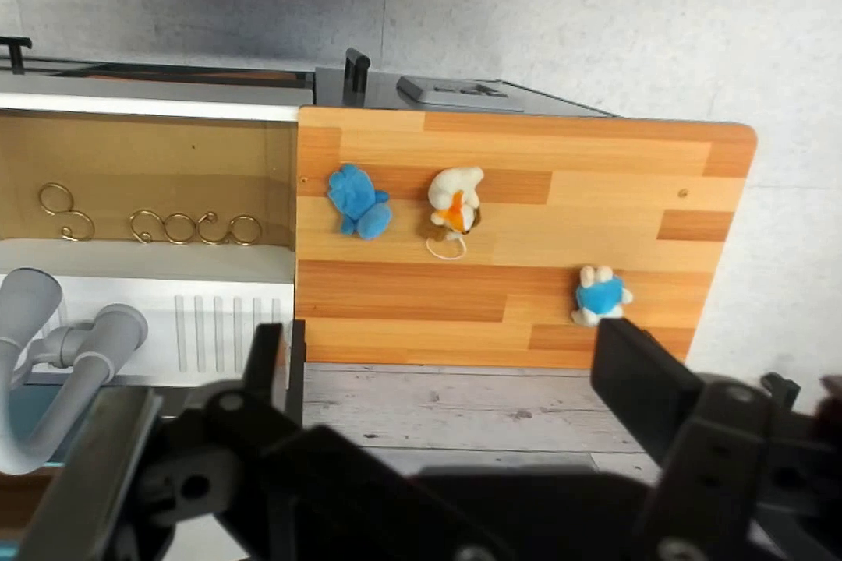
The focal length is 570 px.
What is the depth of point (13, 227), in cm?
61.1
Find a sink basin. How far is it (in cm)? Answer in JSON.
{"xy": [111, 167], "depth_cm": 58.5}
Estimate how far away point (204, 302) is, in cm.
55.1
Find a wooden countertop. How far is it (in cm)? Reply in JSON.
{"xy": [594, 179], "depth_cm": 52.3}
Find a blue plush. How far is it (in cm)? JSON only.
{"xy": [359, 202], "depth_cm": 49.4}
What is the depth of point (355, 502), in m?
0.08
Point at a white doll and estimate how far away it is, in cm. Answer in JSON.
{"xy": [456, 187], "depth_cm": 50.6}
